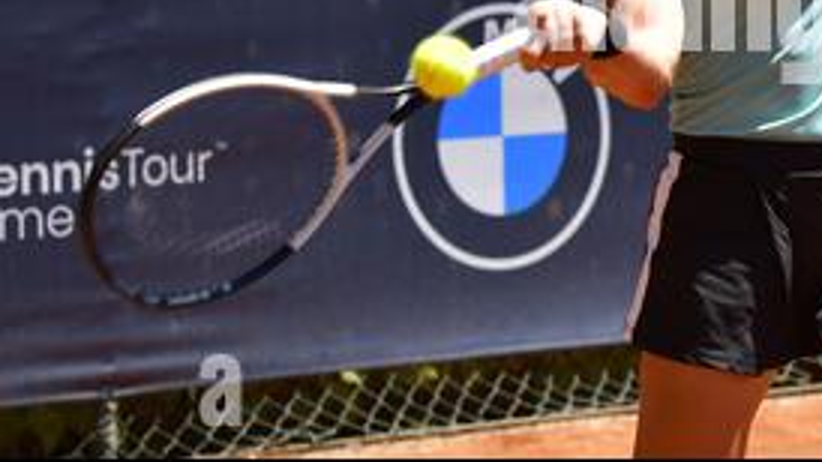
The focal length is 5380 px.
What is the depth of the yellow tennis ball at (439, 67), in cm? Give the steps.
Endpoints: (408, 67), (479, 67)
Real size: about 10.1 cm
Size in pixels = 479 - 408 = 71 px
Distance from the camera = focal length * real size / size in pixels = 5380 * 10.1 / 71 = 765.3 cm
